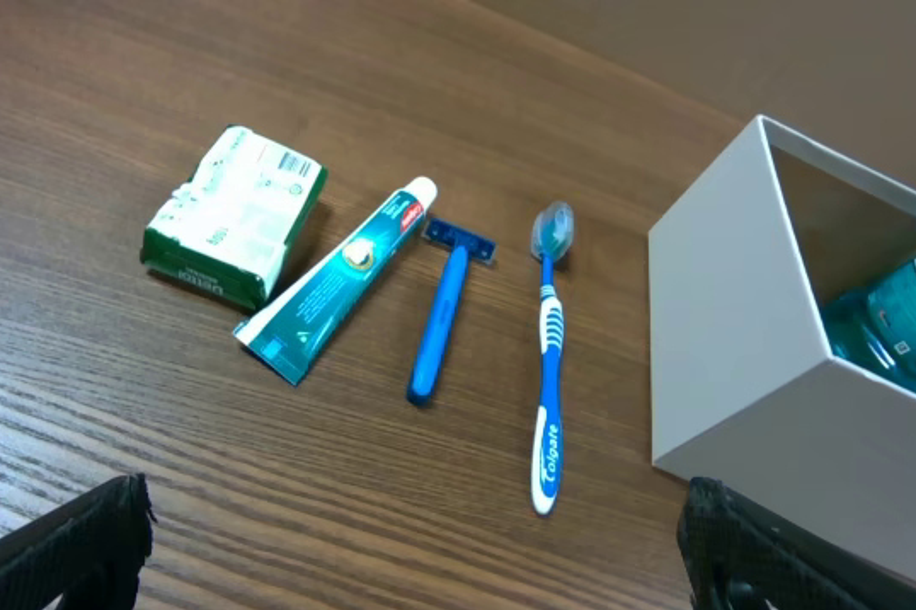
- If the image were rotated by 180 degrees, would the blue razor seen at 472,247 lie to the right or left of the blue mouthwash bottle seen at 891,322?
= right
- Which side of the image, right or left, is farther from the blue mouthwash bottle seen at 891,322?
= left
